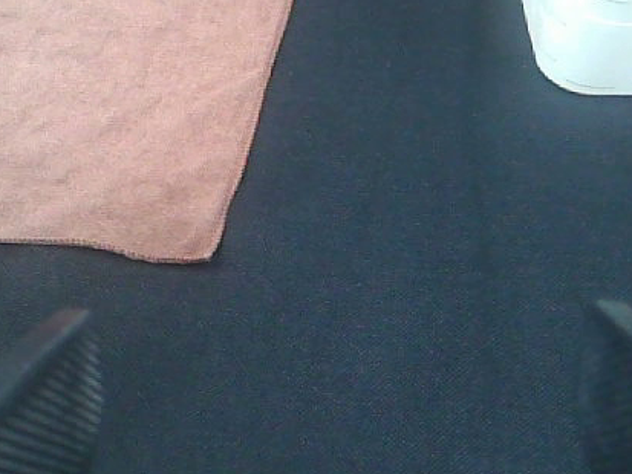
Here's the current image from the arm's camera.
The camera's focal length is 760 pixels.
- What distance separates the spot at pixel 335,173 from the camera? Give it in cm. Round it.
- 43 centimeters.
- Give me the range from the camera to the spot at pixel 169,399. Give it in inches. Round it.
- 14 inches.
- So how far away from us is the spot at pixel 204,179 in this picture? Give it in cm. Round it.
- 43 centimeters.
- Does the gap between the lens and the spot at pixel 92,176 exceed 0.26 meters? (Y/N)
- Y.
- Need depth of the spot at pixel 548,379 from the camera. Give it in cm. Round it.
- 36 centimeters.
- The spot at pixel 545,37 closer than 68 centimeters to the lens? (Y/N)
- Y.
